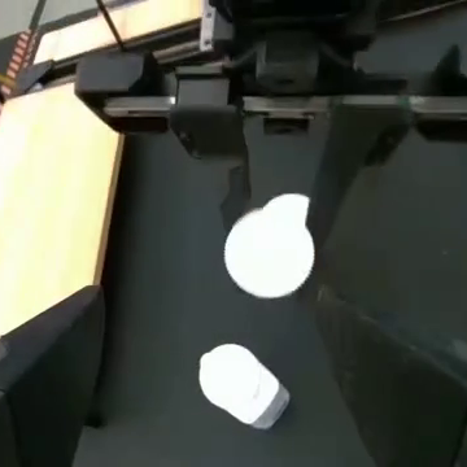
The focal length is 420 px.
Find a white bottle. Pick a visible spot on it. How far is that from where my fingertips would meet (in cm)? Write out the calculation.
Where the fingertips would meet: pixel (212, 311), depth ≈ 11.0 cm
White bottle: pixel (243, 389), depth ≈ 25.8 cm
Forward = object depth − fingertip depth = 25.8 − 11.0 = 14.8 cm
Right of the fingertips ≈ 3.3 cm
Down from the fingertips ≈ 7.4 cm
Total distance = √(forward² + right² + down²) = √(14.8² + 3.3² + 7.4²) = 16.9 cm
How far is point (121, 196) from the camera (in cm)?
47.8
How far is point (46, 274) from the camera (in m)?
0.406
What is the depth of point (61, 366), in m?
0.076
